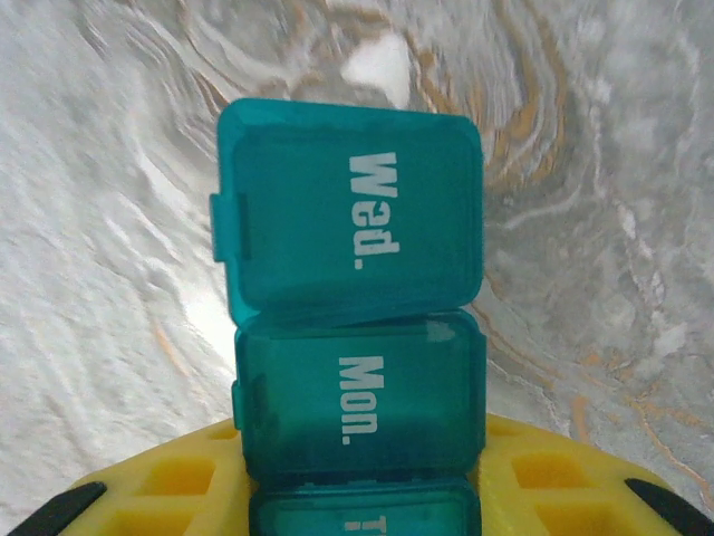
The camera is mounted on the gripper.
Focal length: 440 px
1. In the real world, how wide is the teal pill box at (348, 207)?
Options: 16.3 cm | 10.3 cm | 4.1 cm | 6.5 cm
4.1 cm
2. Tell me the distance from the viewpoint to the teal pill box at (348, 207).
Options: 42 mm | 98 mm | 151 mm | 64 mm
64 mm
